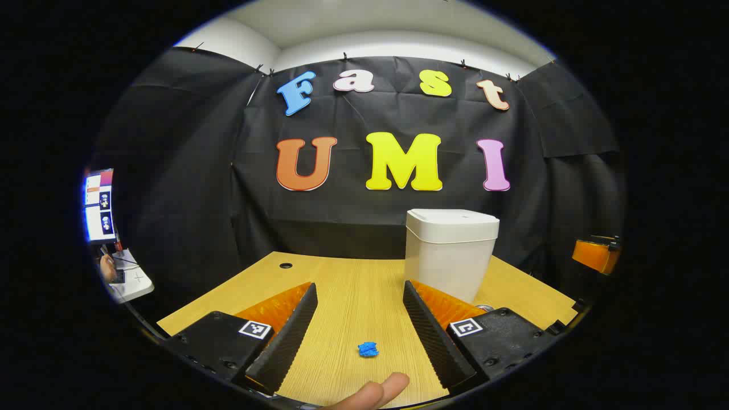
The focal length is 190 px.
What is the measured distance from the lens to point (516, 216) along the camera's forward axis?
25.73 inches

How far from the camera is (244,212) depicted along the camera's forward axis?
695mm

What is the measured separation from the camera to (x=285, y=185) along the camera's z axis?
0.712 m

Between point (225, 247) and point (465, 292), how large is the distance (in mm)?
905

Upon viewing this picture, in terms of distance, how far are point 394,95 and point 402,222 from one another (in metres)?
0.685

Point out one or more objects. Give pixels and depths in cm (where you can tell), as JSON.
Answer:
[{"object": "white desktop bin", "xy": [451, 259], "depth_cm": 28.6}, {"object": "wooden desk", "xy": [342, 285], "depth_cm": 49.4}, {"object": "monitor", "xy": [99, 205]}, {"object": "small blue crumpled paper", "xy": [368, 349]}]

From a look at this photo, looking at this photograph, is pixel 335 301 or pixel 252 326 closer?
pixel 252 326

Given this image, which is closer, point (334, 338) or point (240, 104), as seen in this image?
point (334, 338)

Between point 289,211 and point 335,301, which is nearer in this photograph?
point 335,301

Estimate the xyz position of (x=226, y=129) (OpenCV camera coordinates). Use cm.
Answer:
(-63.8, -42.4, 59.3)

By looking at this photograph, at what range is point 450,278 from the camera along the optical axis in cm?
29.3

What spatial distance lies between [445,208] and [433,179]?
147 millimetres

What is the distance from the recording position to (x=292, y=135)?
2.358 ft

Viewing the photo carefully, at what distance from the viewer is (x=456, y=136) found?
69.2 cm

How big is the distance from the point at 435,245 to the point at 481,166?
634 millimetres

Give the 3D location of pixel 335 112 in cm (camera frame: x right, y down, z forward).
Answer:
(-12.4, -50.3, 71.9)

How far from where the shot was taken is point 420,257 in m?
0.307

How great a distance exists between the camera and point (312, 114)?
72.0cm
